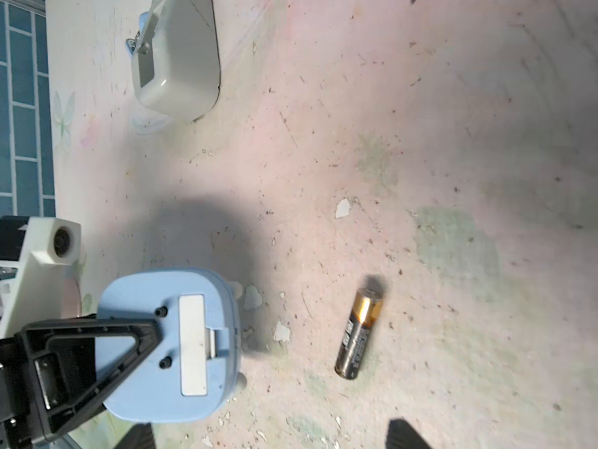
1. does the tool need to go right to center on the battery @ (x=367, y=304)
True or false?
True
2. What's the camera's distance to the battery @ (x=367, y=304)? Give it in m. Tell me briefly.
Depth: 0.191 meters.
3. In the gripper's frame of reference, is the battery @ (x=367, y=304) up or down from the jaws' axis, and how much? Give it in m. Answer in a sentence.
Move the gripper 0.028 meters down.
